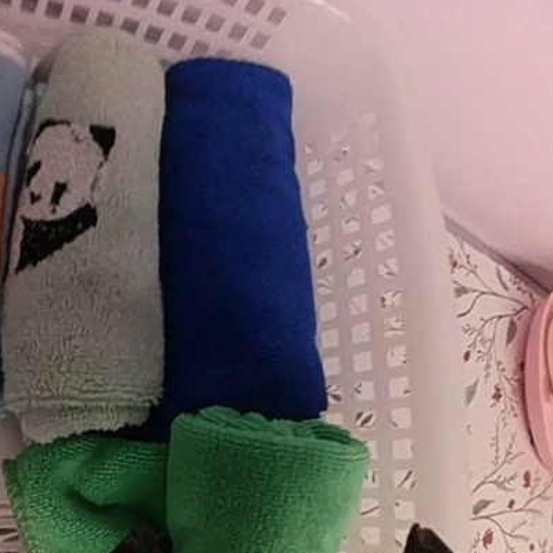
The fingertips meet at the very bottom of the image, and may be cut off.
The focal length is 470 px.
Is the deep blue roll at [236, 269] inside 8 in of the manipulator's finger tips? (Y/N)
Y
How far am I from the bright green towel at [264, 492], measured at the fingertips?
2 cm
